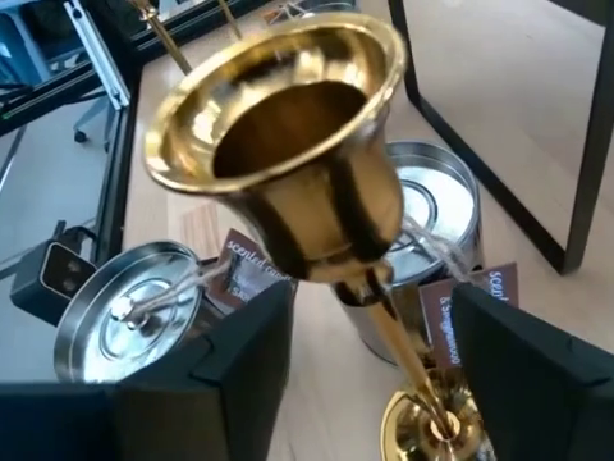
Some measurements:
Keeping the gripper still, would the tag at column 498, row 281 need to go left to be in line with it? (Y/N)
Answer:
Y.
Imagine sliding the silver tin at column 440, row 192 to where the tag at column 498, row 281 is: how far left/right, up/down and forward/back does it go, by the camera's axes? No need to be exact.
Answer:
Right by 16 mm, down by 34 mm and back by 20 mm.
